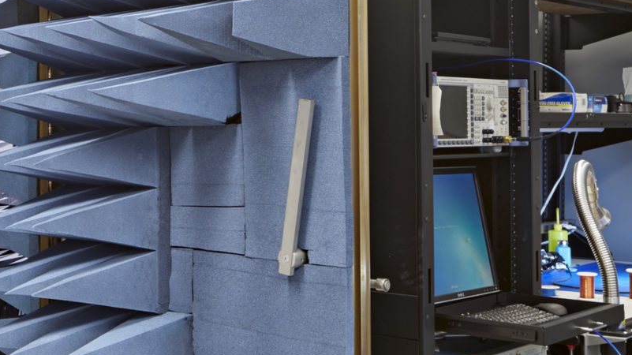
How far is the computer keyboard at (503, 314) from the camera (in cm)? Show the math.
Opposite edges: (462, 314), (557, 319)
Physical span ≈ 23.5 cm
Span in pixels = sqrt((557 - 462)^2 + (319 - 314)^2) = 95 px
Focal length ≈ 1020 px
Distance = focal length * physical span / span in pixels = 1020 * 23.5 / 95 = 252.3 cm
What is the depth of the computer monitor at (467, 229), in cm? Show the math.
Opposite edges: (458, 171), (465, 295)
Physical span ≈ 32.9 cm
Span in pixels = sqrt((465 - 458)^2 + (295 - 171)^2) = 124 px
Distance = focal length * physical span / span in pixels = 1020 * 32.9 / 124 = 270.6 cm
